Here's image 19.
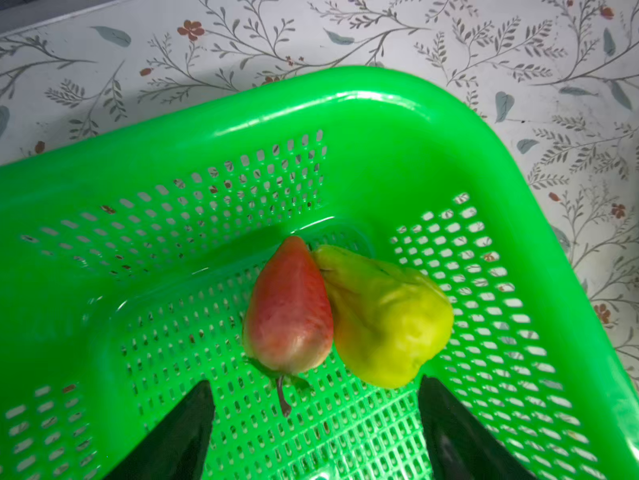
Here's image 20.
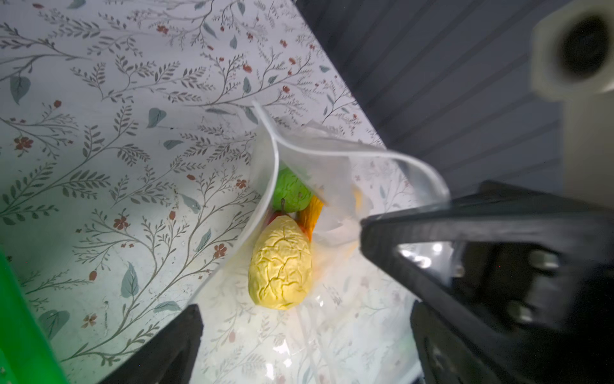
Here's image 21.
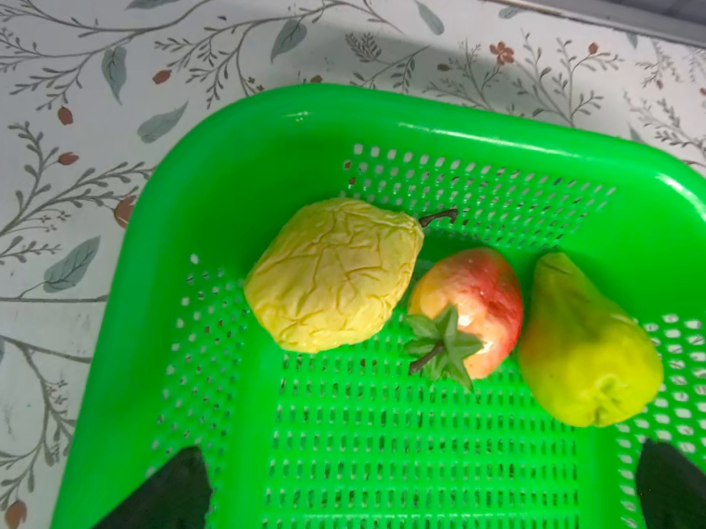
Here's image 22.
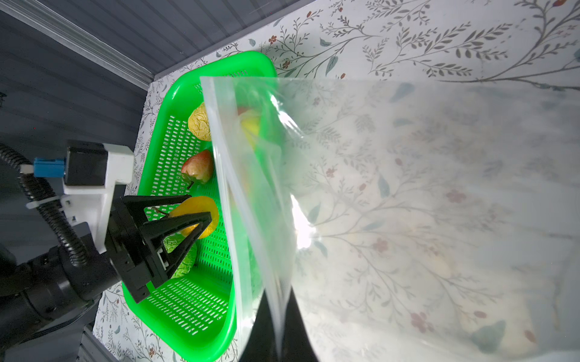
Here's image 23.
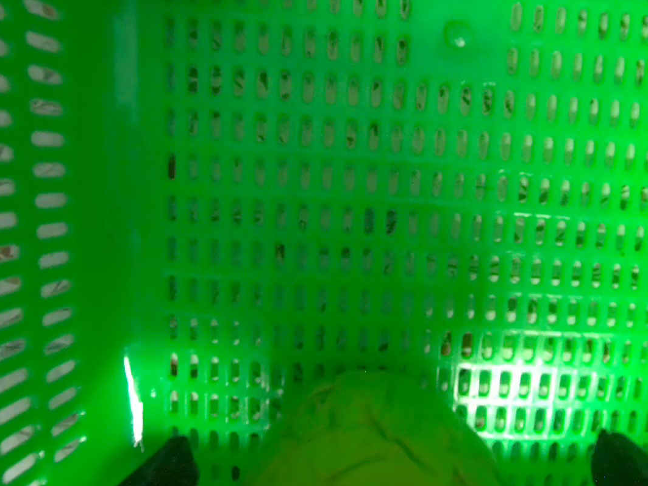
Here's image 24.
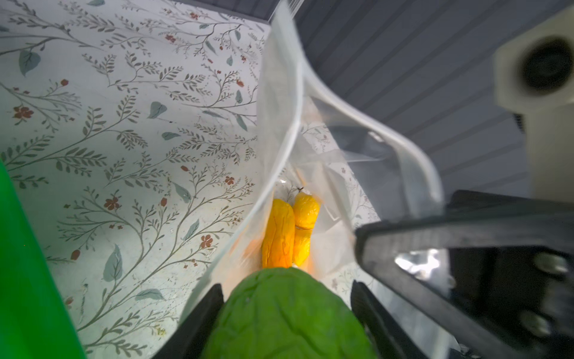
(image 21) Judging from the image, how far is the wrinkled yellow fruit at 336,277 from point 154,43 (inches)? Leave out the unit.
7.3
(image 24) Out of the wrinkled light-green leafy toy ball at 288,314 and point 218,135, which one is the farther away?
point 218,135
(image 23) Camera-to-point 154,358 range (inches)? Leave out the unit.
5.6
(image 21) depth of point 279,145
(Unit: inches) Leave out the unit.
7.0
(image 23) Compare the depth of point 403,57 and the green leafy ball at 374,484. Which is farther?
point 403,57
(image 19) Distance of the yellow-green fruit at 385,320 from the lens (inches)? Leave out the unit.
5.1
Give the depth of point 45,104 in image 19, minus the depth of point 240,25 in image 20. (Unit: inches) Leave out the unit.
-8.2
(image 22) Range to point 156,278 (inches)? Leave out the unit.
8.2
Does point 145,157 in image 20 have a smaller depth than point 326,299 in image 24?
nope
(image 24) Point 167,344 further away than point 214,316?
nope
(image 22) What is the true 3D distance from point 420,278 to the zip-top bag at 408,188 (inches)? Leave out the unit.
3.6
